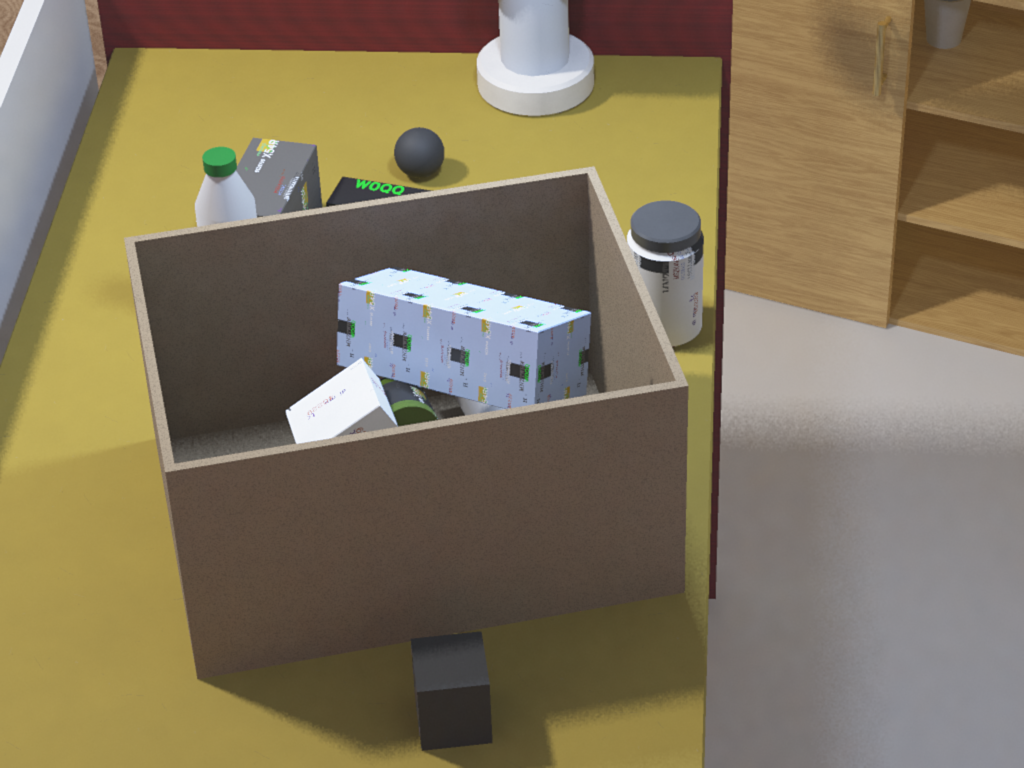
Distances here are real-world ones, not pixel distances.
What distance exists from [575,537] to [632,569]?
0.214 ft

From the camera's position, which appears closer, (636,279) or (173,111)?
(636,279)

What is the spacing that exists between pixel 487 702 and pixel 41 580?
42.2 centimetres

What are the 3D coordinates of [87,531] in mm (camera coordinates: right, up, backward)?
(-359, -125, -2180)

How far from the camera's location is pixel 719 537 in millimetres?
3313

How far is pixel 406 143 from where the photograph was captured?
2.532 m

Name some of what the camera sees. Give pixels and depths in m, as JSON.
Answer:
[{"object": "block", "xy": [451, 690], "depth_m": 1.940}]

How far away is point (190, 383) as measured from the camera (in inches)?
87.79

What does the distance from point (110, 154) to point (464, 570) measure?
2.576ft

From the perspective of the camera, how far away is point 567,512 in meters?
2.017

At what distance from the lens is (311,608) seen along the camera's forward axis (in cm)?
202.2

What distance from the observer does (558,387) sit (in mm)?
2015

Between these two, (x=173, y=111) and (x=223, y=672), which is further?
(x=173, y=111)

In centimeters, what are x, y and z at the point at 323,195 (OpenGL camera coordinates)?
(-18.6, 18.6, -254.6)

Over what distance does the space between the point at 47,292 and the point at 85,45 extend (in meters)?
0.428

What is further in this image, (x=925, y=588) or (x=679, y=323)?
(x=925, y=588)

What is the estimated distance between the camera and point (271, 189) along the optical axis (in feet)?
7.936

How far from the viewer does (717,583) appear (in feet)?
10.657
